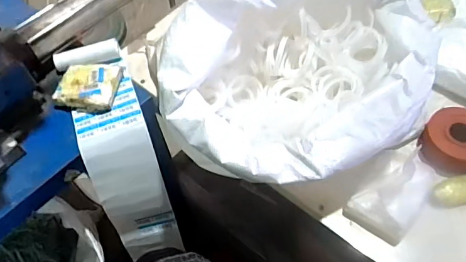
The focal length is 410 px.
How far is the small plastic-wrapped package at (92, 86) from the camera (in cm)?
69.2
